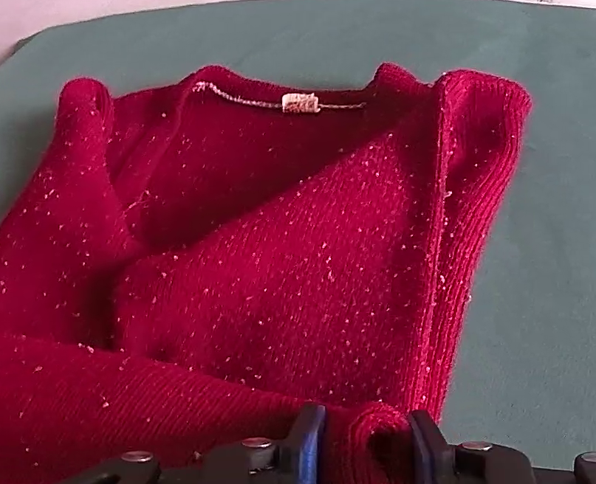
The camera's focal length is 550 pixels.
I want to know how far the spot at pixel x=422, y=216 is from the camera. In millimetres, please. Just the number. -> 206
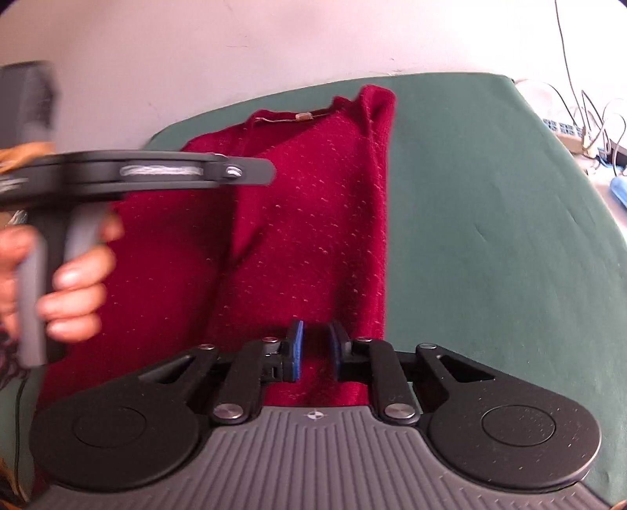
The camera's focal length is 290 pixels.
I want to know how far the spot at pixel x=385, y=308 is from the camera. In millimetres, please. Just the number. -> 189
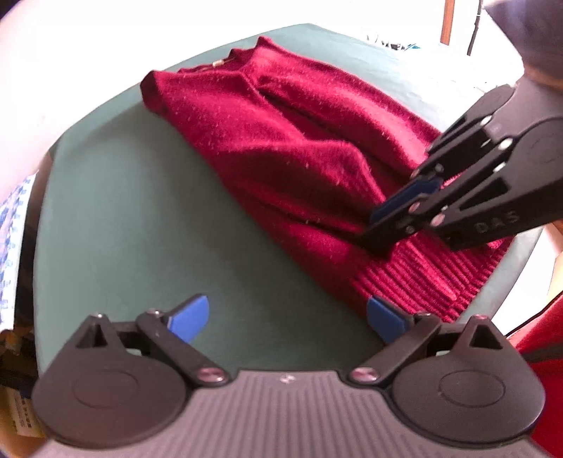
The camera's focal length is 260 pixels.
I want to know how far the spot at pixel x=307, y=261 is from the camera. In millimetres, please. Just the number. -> 182
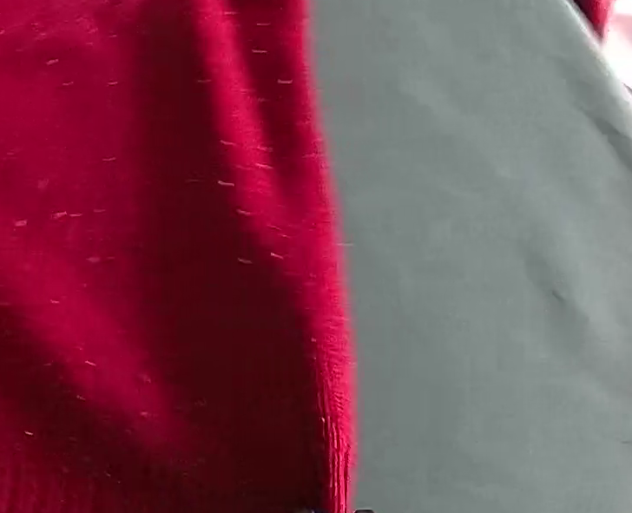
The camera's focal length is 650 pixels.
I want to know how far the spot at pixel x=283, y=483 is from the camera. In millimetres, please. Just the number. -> 158
